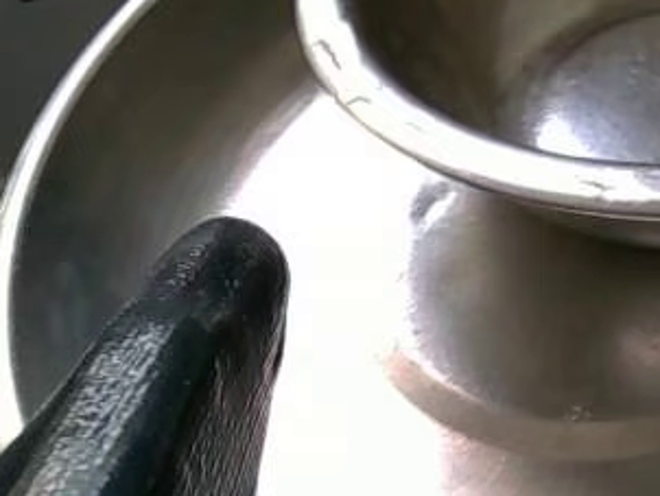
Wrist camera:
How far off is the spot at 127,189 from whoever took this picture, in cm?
Approx. 16.5 cm.

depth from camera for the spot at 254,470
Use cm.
Approx. 9.1 cm.

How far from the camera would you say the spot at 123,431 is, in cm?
Approx. 6.4 cm.

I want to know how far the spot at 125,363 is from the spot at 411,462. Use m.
Approx. 0.069 m.

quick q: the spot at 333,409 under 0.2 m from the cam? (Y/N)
Y.

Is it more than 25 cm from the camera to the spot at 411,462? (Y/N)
N.

